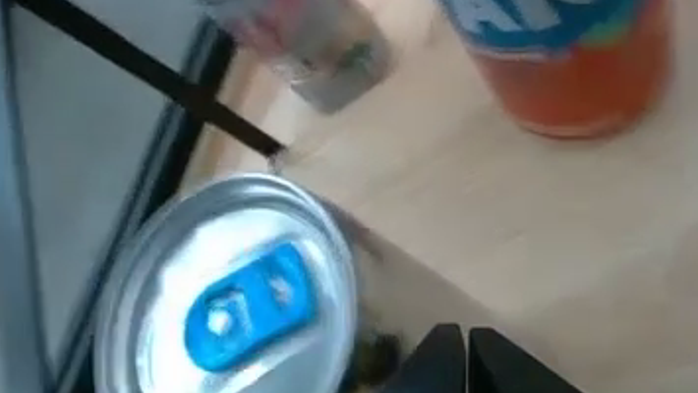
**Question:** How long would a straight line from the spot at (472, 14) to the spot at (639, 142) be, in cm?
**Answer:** 8.8

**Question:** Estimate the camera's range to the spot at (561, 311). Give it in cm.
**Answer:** 20.8

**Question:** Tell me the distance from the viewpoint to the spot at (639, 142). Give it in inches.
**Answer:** 8.5

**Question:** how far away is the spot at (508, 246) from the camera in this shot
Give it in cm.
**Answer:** 22.6

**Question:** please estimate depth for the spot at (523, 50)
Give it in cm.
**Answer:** 17.4

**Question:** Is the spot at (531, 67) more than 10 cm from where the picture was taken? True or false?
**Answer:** true

